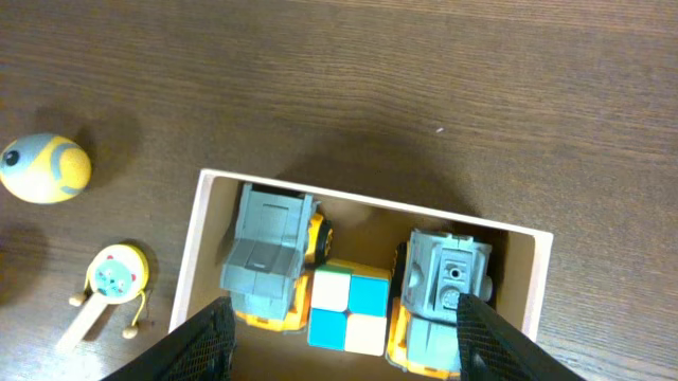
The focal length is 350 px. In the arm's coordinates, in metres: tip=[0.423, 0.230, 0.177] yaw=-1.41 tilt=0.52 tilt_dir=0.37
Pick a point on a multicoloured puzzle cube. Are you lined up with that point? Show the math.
Multicoloured puzzle cube: at (350, 297)
Going straight down, the gripper lands at: (364, 251)
Error right in the picture ≈ -0.007 m
Error up in the picture ≈ -0.026 m
Picture right, in the arm's axes = (cos(yaw), sin(yaw)) = (cos(-1.41), sin(-1.41)) = (0.160, -0.987)
Picture up, in the arm's axes = (-sin(yaw), cos(yaw)) = (0.987, 0.160)
Move = error right * picture right + error up * picture up = -0.007 * (0.160, -0.987) + (-0.026) * (0.987, 0.160) = (-0.027, 0.003) m
Target = tip + move = (0.423, 0.230) + (-0.027, 0.003) = (0.396, 0.233) m
Distance to move = sqrt((-0.027)^2 + 0.003^2) = 0.027 m
Lined up (within 0.02 m)? 0.027 >= 0.02, so no
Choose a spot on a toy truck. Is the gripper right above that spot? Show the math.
Toy truck: at (283, 232)
Going straight down, the gripper lands at: (364, 251)
Error right in the picture ≈ -0.050 m
Error up in the picture ≈ 0.017 m
Picture right, in the arm's axes = (cos(yaw), sin(yaw)) = (cos(-1.41), sin(-1.41)) = (0.160, -0.987)
Picture up, in the arm's axes = (-sin(yaw), cos(yaw)) = (0.987, 0.160)
Move = error right * picture right + error up * picture up = -0.050 * (0.160, -0.987) + 0.017 * (0.987, 0.160) = (0.009, 0.052) m
Target = tip + move = (0.423, 0.230) + (0.009, 0.052) = (0.432, 0.282) m
Distance to move = sqrt(0.009^2 + 0.052^2) = 0.053 m
Lined up (within 0.02 m)? 0.053 >= 0.02, so no
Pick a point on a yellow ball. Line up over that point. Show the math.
Yellow ball: at (46, 165)
Going straight down, the gripper lands at: (364, 251)
Error right in the picture ≈ -0.247 m
Error up in the picture ≈ 0.065 m
Picture right, in the arm's axes = (cos(yaw), sin(yaw)) = (cos(-1.41), sin(-1.41)) = (0.160, -0.987)
Picture up, in the arm's axes = (-sin(yaw), cos(yaw)) = (0.987, 0.160)
Move = error right * picture right + error up * picture up = -0.247 * (0.160, -0.987) + 0.065 * (0.987, 0.160) = (0.025, 0.254) m
Target = tip + move = (0.423, 0.230) + (0.025, 0.254) = (0.448, 0.484) m
Distance to move = sqrt(0.025^2 + 0.254^2) = 0.255 m
Lined up to begin with (within 0.02 m)? 0.255 >= 0.02, so no
